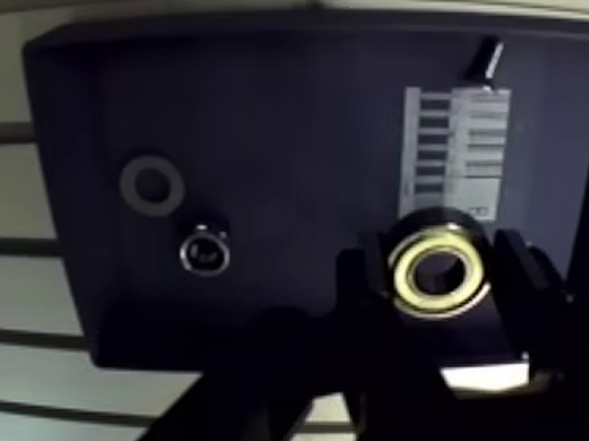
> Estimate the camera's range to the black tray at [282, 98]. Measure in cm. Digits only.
19.5
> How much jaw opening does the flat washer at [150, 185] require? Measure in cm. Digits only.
2.3
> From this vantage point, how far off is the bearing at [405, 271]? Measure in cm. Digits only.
17.6
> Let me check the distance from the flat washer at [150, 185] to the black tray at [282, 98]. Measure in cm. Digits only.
5.6
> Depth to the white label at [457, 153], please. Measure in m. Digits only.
0.204
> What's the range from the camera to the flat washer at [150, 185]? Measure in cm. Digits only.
20.4
